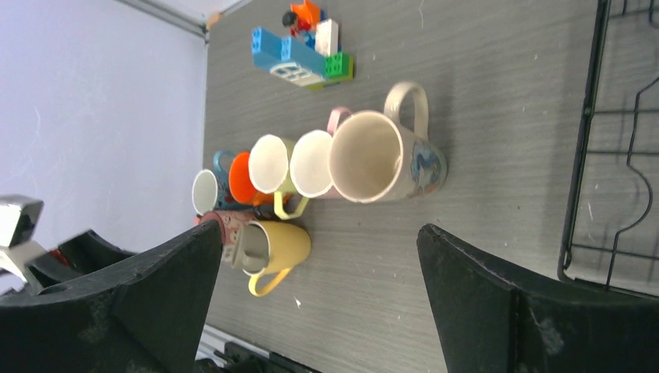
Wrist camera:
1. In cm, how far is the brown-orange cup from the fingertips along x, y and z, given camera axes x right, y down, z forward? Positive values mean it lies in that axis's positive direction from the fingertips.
(-12.4, -0.9, 40.3)
